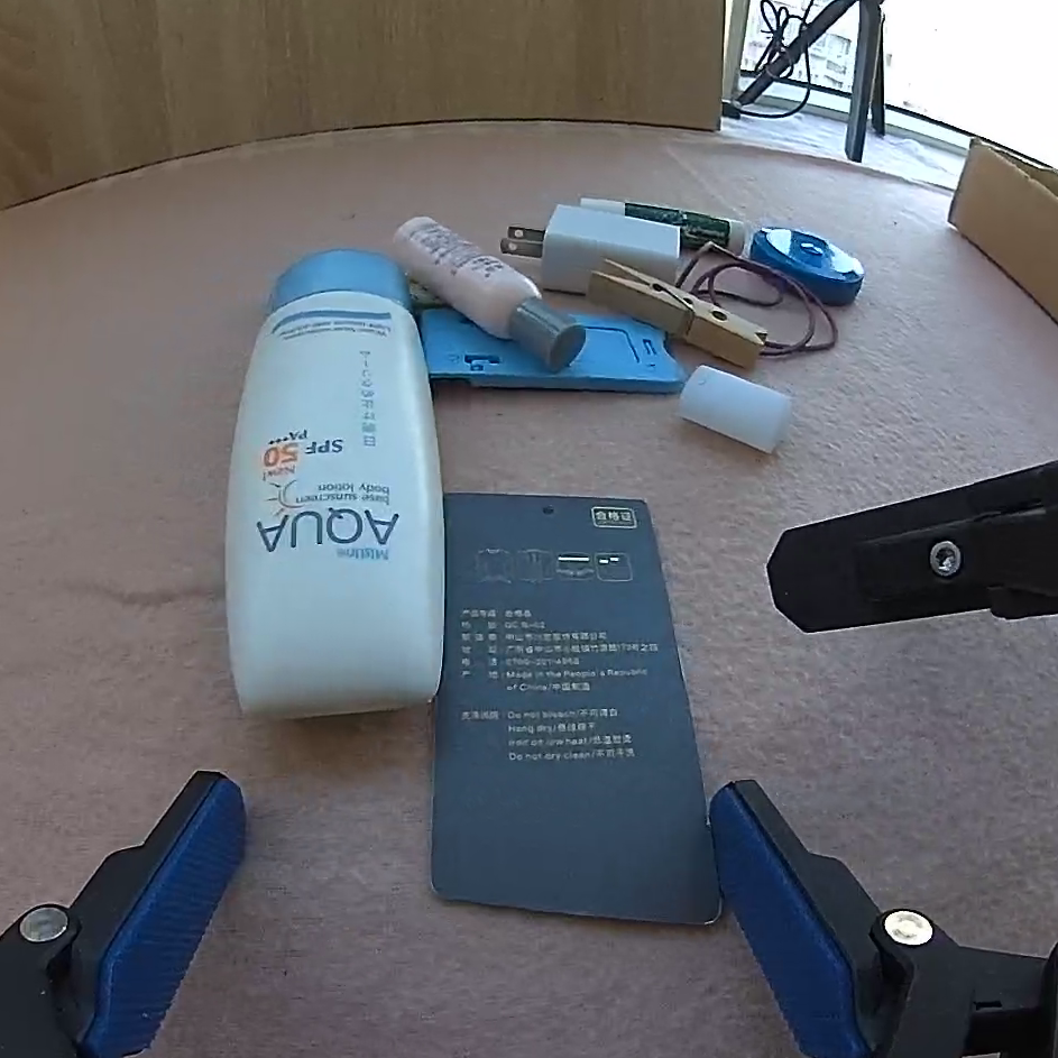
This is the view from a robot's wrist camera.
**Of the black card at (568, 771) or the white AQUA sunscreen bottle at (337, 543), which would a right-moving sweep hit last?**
The black card.

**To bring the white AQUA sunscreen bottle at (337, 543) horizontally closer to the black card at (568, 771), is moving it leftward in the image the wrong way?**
Yes.

